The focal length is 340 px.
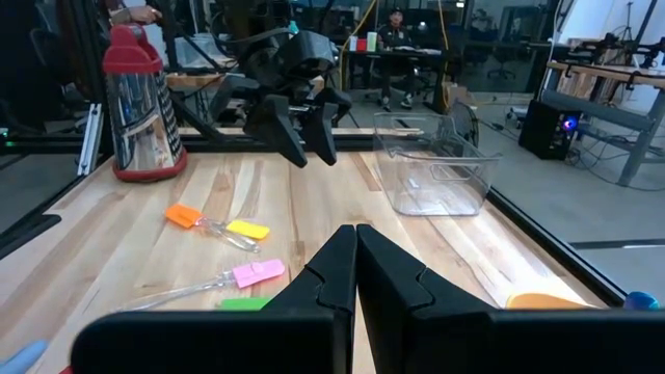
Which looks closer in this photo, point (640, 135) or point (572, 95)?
point (640, 135)

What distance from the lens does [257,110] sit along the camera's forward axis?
0.354m

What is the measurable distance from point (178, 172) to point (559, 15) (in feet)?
13.564

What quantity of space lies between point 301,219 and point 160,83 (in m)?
0.347

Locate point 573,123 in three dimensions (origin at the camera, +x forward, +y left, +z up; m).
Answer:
(2.933, -2.103, 0.564)

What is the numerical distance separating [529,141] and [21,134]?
357.3 centimetres

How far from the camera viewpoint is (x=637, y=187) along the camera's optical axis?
265.8 cm

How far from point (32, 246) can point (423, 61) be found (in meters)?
4.161

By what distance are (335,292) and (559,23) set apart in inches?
173.63

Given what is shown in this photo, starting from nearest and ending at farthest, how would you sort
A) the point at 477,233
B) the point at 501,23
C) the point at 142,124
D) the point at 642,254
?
the point at 477,233, the point at 142,124, the point at 642,254, the point at 501,23

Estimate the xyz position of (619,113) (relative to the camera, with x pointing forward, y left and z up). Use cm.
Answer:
(273.2, -234.2, 60.2)

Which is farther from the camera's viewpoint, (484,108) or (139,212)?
(484,108)

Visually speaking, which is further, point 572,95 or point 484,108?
point 484,108

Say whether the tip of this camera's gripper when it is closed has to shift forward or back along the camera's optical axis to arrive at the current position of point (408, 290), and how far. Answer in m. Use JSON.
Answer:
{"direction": "back", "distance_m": 0.045}

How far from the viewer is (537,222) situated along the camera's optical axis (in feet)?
1.688

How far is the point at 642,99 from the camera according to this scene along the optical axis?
8.785 feet

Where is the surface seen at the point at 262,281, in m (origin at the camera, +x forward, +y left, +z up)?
(0.396, 0.082, -0.109)

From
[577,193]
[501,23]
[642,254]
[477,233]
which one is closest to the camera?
[477,233]

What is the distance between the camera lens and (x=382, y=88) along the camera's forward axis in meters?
4.118

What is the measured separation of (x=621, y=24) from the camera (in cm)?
310.1

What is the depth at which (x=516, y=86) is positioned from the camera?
13.978 ft

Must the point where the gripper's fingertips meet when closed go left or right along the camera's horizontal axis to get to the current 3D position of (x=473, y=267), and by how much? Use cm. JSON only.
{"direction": "right", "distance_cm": 17.2}

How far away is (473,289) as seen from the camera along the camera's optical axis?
15.84 inches

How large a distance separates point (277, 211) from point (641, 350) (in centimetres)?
51.7

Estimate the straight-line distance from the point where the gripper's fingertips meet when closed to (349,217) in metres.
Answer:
0.426

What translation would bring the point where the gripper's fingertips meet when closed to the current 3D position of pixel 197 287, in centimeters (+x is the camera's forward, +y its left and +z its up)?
(27.4, 16.3, -9.4)

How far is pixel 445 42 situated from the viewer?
3.881 metres
